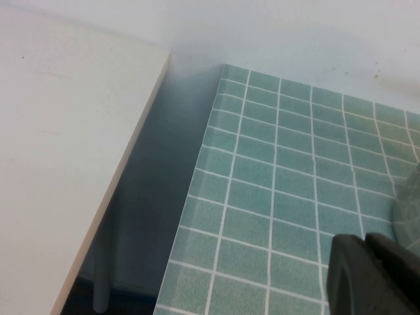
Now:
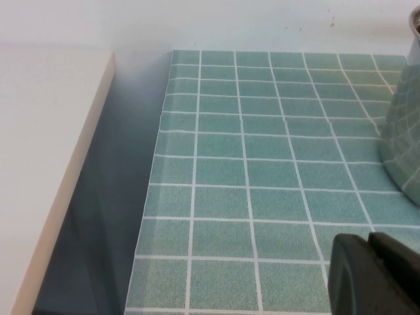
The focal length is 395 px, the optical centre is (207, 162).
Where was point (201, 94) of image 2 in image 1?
[243, 116]
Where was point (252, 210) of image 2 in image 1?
[272, 241]
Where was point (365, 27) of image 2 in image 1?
[405, 86]
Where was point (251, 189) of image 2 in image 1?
[274, 221]
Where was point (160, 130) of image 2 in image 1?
[203, 145]
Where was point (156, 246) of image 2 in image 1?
[187, 255]
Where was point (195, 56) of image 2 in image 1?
[244, 75]
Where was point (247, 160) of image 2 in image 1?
[275, 192]
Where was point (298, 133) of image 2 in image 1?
[324, 175]
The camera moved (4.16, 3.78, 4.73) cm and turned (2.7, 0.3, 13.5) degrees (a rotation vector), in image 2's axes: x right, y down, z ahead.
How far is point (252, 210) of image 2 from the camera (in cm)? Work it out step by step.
Match in image 1: (272, 241)
Lens distortion: small
Without the rotation = (272, 241) rotated by (-2.7, -0.3, -13.5) degrees = (289, 243)
Disparity in x = 289 - 252 = 37 px
Pixels from centre = 289 - 207 = 82 px
Depth = (focal length × move right - pixels from centre × move ahead) / disparity = (395 × 4.16 - 82 × 4.73) / 37 = (1643.2 - 387.86) / 37 = 1255.34 / 37 = 33.9 cm
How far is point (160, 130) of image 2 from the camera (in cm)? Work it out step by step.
Match in image 1: (203, 145)
Lens distortion: small
Without the rotation = (203, 145) rotated by (-2.7, -0.3, -13.5) degrees = (199, 165)
Disparity in x = 199 - 160 = 39 px
Pixels from centre = 199 - 207 = -8 px
Depth = (focal length × move right - pixels from centre × move ahead) / disparity = (395 × 4.16 - (-8) × 4.73) / 39 = (1643.2 - (-37.84)) / 39 = 1681.04 / 39 = 43.1 cm
